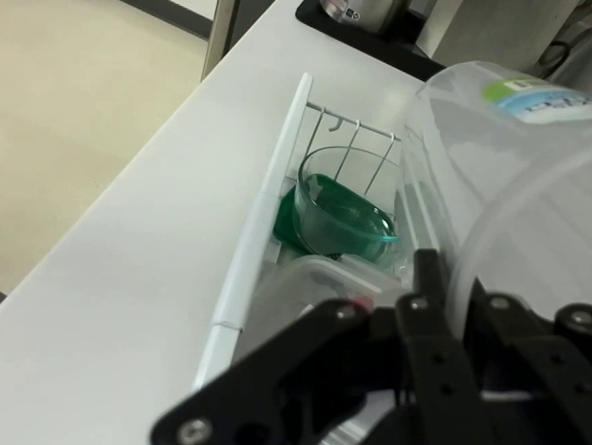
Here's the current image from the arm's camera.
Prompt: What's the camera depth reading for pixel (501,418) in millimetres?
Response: 87

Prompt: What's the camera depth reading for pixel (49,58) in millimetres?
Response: 2017

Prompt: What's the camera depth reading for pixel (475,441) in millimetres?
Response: 71

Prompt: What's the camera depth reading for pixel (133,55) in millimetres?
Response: 2198

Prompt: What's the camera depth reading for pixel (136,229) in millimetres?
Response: 513

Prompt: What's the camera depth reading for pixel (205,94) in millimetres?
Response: 697

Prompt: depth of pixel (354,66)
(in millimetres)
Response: 892

